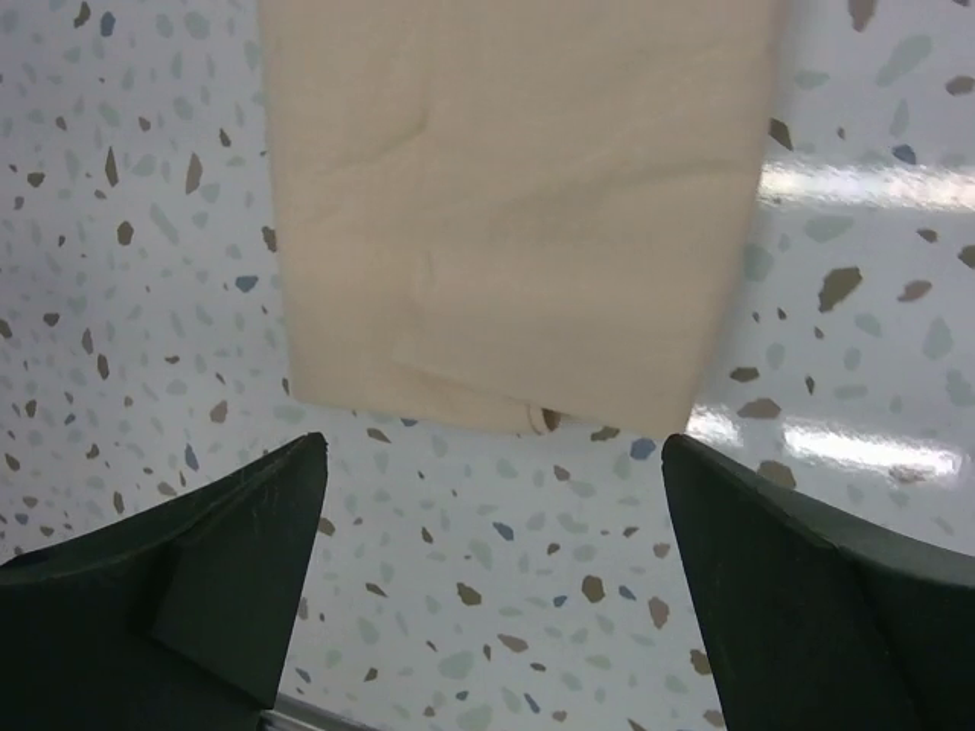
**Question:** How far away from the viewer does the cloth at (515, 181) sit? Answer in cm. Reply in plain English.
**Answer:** About 29.4 cm from the camera.

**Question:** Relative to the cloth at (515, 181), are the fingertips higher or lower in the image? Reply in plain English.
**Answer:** The fingertips are lower in the image.

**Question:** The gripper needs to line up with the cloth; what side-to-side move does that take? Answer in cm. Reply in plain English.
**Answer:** From here, 0.9 cm right.

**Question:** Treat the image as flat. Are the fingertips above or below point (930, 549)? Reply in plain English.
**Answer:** The fingertips appear above point (930, 549) in the image.

